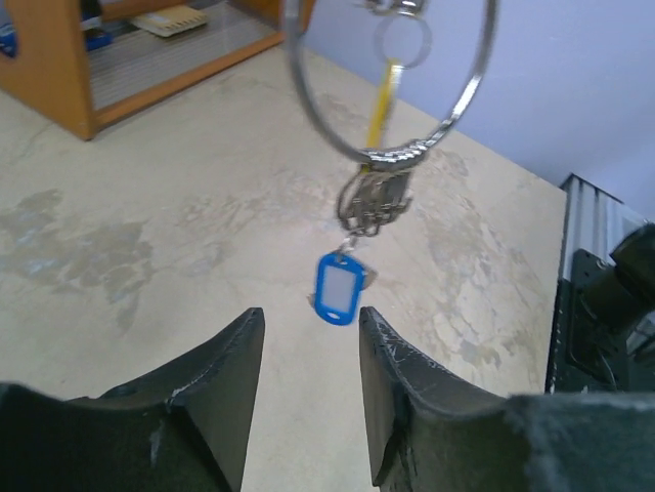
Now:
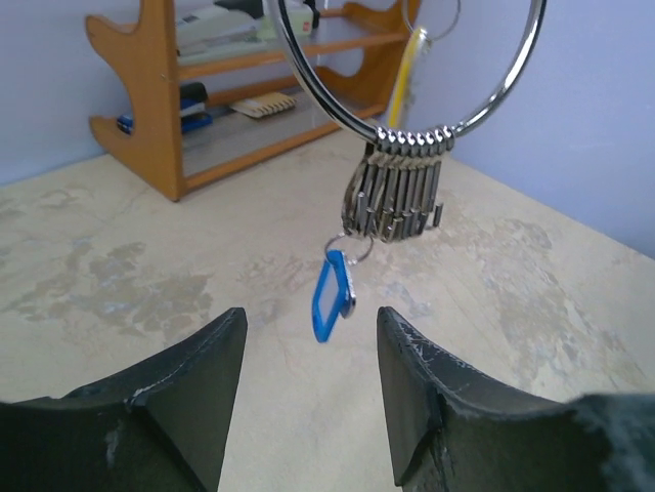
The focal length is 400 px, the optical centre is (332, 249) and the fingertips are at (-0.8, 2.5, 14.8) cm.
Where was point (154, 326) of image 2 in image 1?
[92, 281]
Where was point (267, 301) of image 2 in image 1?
[210, 245]
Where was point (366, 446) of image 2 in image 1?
[323, 370]
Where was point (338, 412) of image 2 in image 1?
[294, 343]
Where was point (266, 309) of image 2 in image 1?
[210, 252]
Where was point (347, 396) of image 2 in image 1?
[300, 328]
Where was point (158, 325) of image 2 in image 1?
[96, 280]
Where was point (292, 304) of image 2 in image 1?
[235, 246]
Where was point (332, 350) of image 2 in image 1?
[281, 286]
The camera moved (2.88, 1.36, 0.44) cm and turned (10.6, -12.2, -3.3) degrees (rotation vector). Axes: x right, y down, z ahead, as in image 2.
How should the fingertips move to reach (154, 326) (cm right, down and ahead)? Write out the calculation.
In image 1: (92, 281)
Lens distortion: small
With the camera's turn undone = (92, 281) rotated by (-10.6, 12.2, 3.3) degrees = (188, 340)
Shift in x = 188 − 154 = 34 px
Pixels from centre = 188 − 332 = -144 px
Depth = (focal length × move right − pixels from centre × move ahead) / shift = (400 × 2.88 − (-144) × 0.44) / 34 = (1152 − (-63.36)) / 34 = 1215.36 / 34 = 35.7 cm
Right of the camera ≈ -16.1 cm
Down from the camera ≈ 6.9 cm
Offset = (right, down, depth) − fingertips = (-16.1, 6.9, 35.7) − (-0.8, 2.5, 14.8) = (-15.3, 4.4, 20.9) cm
Between the fingers? no
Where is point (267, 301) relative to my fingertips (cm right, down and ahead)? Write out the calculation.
In image 1: (210, 245)
Lens distortion: small
With the camera's turn undone = (210, 245) rotated by (-10.6, 12.2, 3.3) degrees = (296, 314)
Shift in x = 296 − 267 = 29 px
Pixels from centre = 296 − 332 = -36 px
Depth = (focal length × move right − pixels from centre × move ahead) / shift = (400 × 2.88 − (-36) × 0.44) / 29 = (1152 − (-15.84)) / 29 = 1167.84 / 29 = 40.3 cm
Right of the camera = (x − centre x) × depth / focal length = (267 − 332) × 40.3 / 400 = -6.5 cm
Down from the camera = (y − centre y) × depth / focal length = (301 − 249) × 40.3 / 400 = 5.2 cm
Offset = (right, down, depth) − fingertips = (-6.5, 5.2, 40.3) − (-0.8, 2.5, 14.8) = (-5.7, 2.7, 25.5) cm
Between the fingers? no
